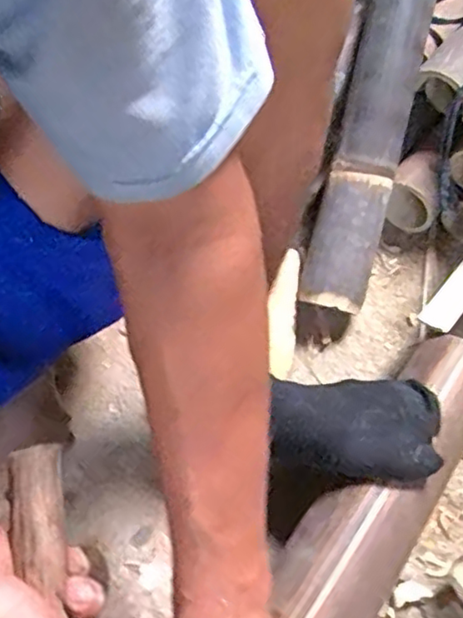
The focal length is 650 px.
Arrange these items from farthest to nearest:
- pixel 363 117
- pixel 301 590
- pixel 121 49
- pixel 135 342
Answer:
1. pixel 363 117
2. pixel 301 590
3. pixel 135 342
4. pixel 121 49

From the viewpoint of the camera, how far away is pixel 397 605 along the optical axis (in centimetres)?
52.8

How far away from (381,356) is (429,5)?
393 mm

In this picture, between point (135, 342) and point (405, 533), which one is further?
point (405, 533)

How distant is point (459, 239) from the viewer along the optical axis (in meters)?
0.71

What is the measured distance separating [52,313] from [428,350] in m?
0.32

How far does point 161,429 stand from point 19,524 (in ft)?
0.30

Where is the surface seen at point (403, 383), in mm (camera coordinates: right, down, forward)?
(146, 62, 541)

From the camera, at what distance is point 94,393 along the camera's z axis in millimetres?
652

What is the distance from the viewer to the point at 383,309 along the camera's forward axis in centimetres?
68.8

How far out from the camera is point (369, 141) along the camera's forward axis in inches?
24.89

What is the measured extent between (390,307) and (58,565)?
17.00 inches

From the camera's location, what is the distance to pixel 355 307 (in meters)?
0.63

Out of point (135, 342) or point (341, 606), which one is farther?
point (341, 606)

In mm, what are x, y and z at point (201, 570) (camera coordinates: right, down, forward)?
(-16, 144, 375)

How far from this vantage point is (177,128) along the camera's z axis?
0.27 metres

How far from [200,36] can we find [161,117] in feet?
0.12

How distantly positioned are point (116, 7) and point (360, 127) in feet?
1.49

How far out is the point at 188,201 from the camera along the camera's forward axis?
0.30 m

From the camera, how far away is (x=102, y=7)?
0.22 metres

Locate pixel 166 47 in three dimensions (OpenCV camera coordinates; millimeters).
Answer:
(-25, -100, 242)

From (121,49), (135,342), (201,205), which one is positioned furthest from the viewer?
(135,342)

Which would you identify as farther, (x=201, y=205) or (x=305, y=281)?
(x=305, y=281)
